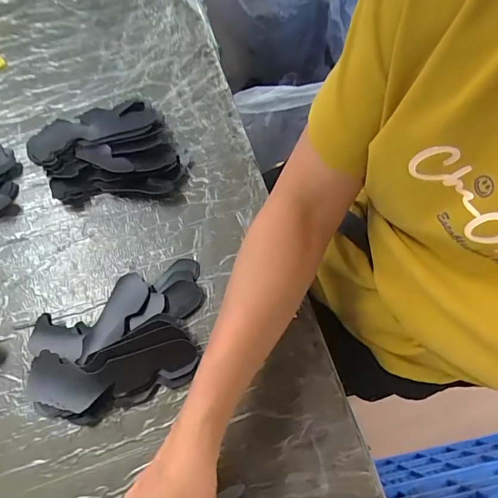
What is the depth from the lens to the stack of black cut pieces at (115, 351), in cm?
40.4
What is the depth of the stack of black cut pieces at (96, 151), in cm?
48.2
